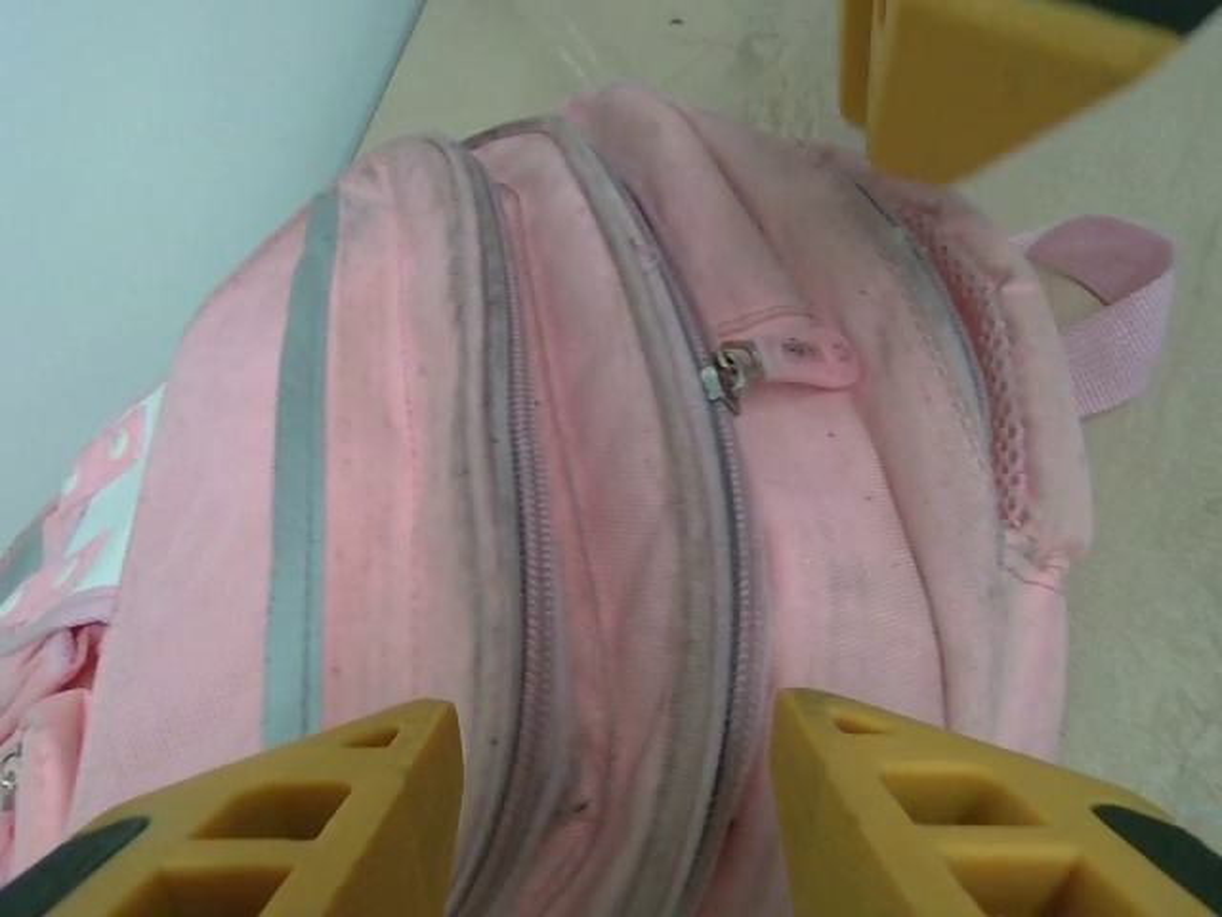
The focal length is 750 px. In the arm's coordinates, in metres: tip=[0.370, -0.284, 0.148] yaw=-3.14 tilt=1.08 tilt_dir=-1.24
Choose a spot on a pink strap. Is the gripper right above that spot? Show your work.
Pink strap: pixel (1117, 258)
Going straight down, the gripper lands at: (741, 772)
Offset right in the picture ≈ 0.091 m
Offset up in the picture ≈ 0.140 m
Picture right, in the arm's axes = (cos(yaw), sin(yaw)) = (cos(-3.14), sin(-3.14)) = (-1.000, -0.002)
Picture up, in the arm's axes = (-sin(yaw), cos(yaw)) = (0.002, -1.000)
Move = offset right · picture right + offset up · picture up = 0.091 · (-1.000, -0.002) + 0.140 · (0.002, -1.000) = (-0.091, -0.140) m
Goal = tip + move = (0.370, -0.284) + (-0.091, -0.140) = (0.279, -0.424) m
Distance to move = √((-0.091)² + (-0.140)²) = 0.167 m
Lined up (within 0.02 m)? 0.167 ≥ 0.02, so no
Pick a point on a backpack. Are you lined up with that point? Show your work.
Backpack: pixel (676, 440)
Going straight down, the gripper lands at: (741, 772)
Offset right in the picture ≈ -0.001 m
Offset up in the picture ≈ 0.054 m
Picture right, in the arm's axes = (cos(yaw), sin(yaw)) = (cos(-3.14), sin(-3.14)) = (-1.000, -0.002)
Picture up, in the arm's axes = (-sin(yaw), cos(yaw)) = (0.002, -1.000)
Move = offset right · picture right + offset up · picture up = -0.001 · (-1.000, -0.002) + 0.054 · (0.002, -1.000) = (0.001, -0.054) m
Goal = tip + move = (0.370, -0.284) + (0.001, -0.054) = (0.371, -0.338) m
Distance to move = √(0.001² + (-0.054)²) = 0.054 m
Lined up (within 0.02 m)? 0.054 ≥ 0.02, so no
